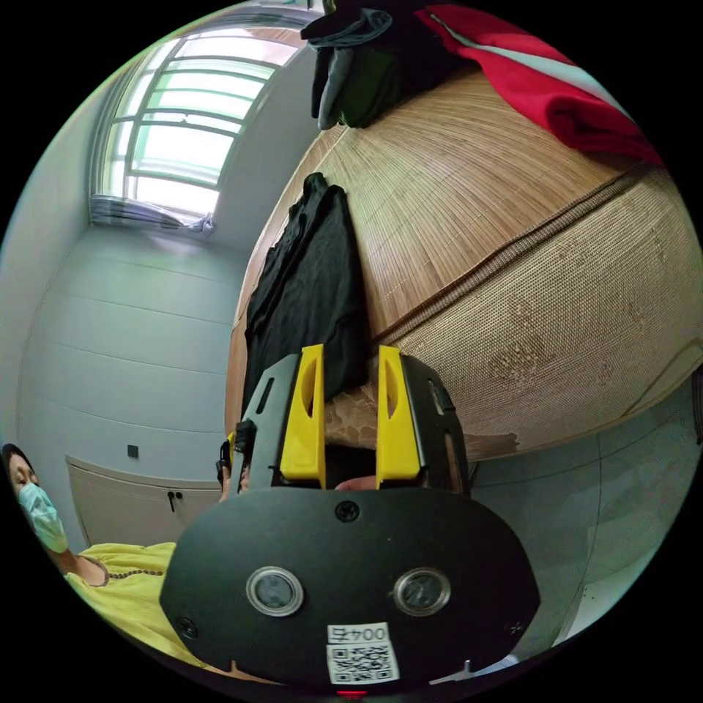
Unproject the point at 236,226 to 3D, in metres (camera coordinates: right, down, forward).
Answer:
(-1.555, -1.800, 2.227)

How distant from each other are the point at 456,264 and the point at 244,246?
130.77 inches

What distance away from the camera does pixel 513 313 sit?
0.341 ft

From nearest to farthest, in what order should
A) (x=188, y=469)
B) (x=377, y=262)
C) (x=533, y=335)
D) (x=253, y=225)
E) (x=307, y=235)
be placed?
1. (x=533, y=335)
2. (x=377, y=262)
3. (x=307, y=235)
4. (x=188, y=469)
5. (x=253, y=225)

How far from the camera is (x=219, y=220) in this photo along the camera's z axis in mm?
2062

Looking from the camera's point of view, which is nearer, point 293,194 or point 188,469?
point 293,194

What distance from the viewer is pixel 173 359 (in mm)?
1645

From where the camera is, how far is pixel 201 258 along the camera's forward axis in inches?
86.23

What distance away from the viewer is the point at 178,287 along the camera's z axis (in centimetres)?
188.2

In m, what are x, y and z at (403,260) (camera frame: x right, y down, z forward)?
(0.055, -0.098, 0.189)

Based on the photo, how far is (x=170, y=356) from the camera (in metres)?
1.64

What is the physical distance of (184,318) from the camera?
1.84 metres

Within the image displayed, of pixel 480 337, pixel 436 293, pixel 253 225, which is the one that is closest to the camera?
pixel 480 337

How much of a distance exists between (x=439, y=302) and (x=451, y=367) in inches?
2.03

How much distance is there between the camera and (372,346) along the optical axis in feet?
0.69

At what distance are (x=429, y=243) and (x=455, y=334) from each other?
0.09 metres

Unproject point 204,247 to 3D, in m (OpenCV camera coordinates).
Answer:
(-2.069, -1.569, 2.249)

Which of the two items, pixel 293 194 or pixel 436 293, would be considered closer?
pixel 436 293

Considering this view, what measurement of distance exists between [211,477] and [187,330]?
5.122 ft

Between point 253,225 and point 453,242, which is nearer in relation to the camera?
point 453,242

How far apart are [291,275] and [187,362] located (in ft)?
6.58

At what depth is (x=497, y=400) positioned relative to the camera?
0.13 m

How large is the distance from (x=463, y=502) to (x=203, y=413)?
2.28 m
